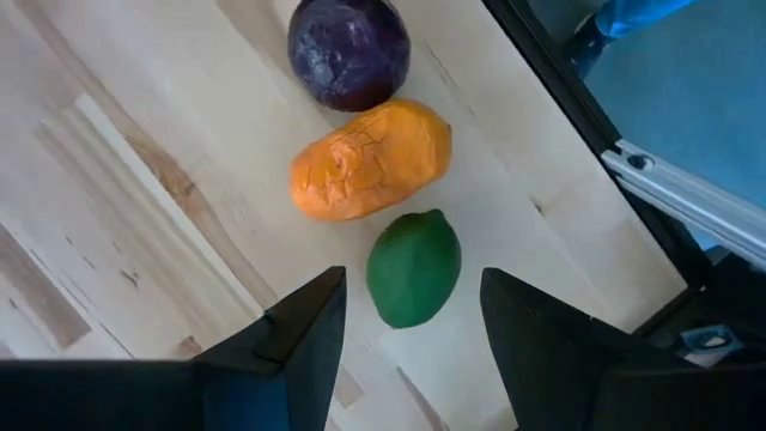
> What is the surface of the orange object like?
Wrinkled and creased
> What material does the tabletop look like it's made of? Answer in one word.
Wood
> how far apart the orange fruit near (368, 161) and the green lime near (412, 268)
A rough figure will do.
6 centimeters
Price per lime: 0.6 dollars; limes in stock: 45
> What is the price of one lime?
0.6 dollars
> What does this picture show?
A gripper is reaching toward a green lime-like object, with an orange wrinkled object and a round purple one lined up beyond it.
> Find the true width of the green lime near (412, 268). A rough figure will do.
5 centimeters
